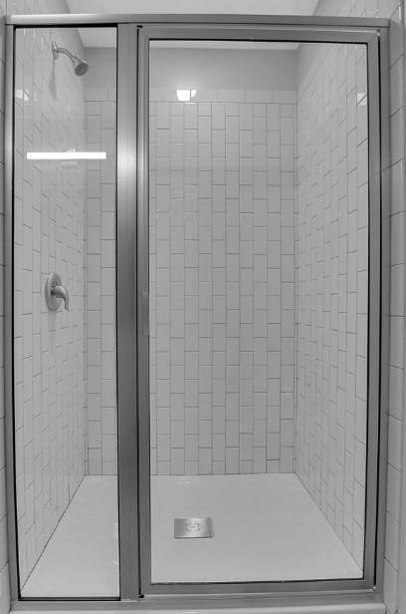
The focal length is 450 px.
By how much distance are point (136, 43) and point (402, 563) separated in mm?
1811

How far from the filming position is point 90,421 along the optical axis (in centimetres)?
153

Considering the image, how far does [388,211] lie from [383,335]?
40 cm

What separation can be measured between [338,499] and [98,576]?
0.89 metres

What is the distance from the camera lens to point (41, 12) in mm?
1749

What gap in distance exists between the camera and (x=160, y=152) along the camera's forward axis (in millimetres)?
1581

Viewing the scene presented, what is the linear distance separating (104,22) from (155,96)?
0.86 ft

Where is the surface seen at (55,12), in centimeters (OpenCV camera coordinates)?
(-66, -132, 196)

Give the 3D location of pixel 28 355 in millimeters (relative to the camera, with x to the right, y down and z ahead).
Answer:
(-590, 162, 1503)

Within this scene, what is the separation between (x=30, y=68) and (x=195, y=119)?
593 millimetres

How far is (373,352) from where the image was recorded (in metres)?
1.51

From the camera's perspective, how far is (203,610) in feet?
4.76

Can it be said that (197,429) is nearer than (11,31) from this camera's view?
No

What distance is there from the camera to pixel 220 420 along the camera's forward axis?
1753 millimetres

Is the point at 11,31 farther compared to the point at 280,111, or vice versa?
the point at 280,111

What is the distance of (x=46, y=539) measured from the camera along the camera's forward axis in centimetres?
157

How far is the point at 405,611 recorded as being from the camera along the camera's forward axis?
4.50 feet

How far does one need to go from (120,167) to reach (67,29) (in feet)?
1.61

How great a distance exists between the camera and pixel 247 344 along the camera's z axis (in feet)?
5.76

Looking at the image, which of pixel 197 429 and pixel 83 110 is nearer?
pixel 83 110

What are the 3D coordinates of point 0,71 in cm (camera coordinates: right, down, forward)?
(-63, -74, 137)
